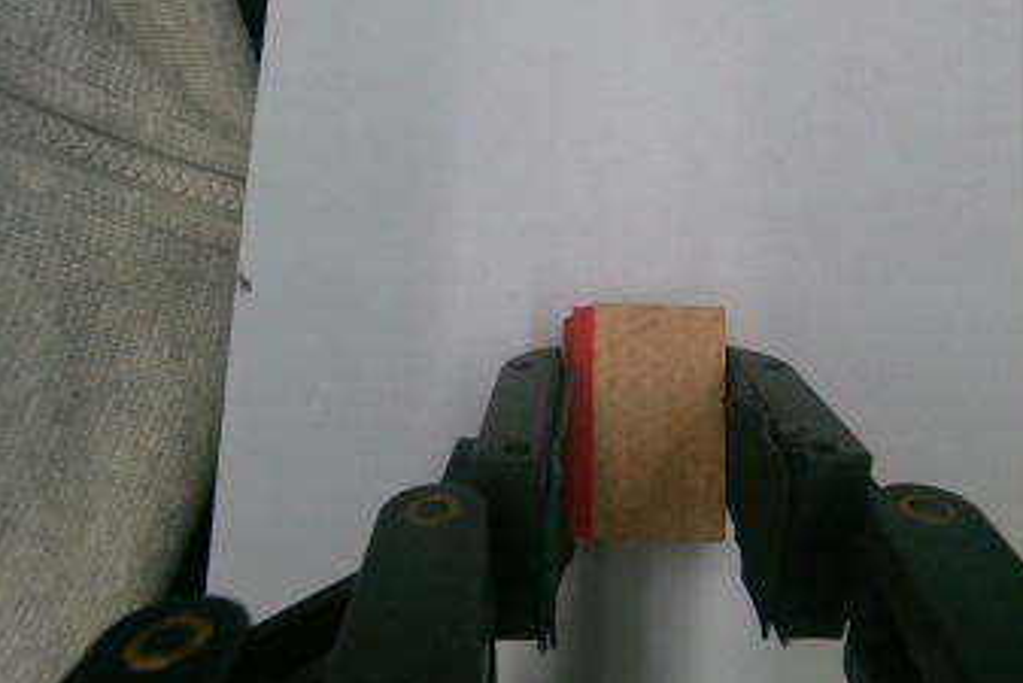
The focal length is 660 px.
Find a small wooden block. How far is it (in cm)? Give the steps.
Pixel: (648, 420)
Edge pixels: (643, 305), (643, 538)
Size in pixels = 538 − 305 = 233 px
Real size ≈ 3.1 cm
Distance = focal length × real size ÷ size in pixels = 660 × 3.1 ÷ 233 = 8.8 cm
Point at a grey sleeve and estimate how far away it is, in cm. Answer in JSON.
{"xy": [77, 332], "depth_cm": 14.3}
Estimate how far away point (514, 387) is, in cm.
8.5
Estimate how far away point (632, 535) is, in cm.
8.9
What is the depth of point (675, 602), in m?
0.114
